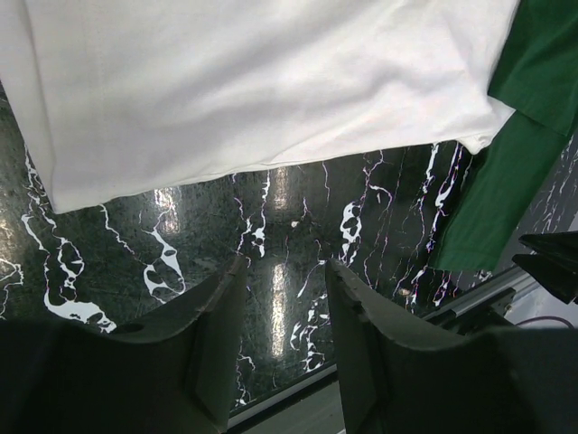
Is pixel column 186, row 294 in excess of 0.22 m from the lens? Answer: no
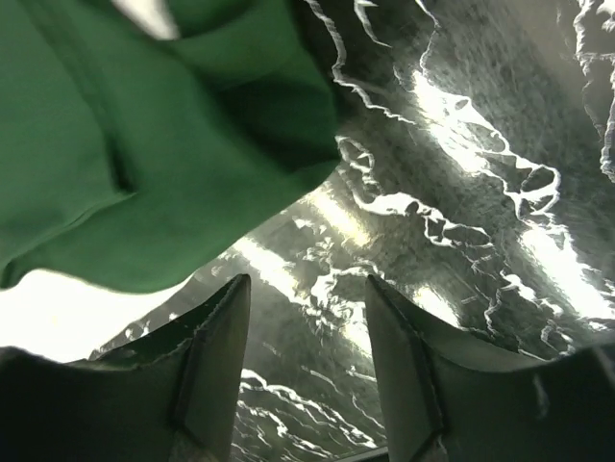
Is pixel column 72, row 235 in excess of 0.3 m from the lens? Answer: no
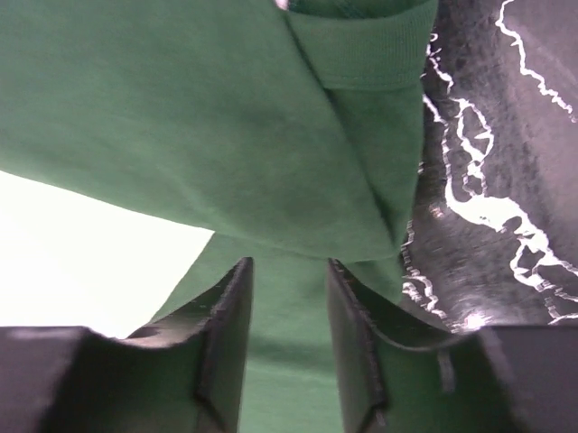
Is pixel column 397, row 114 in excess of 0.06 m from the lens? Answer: yes
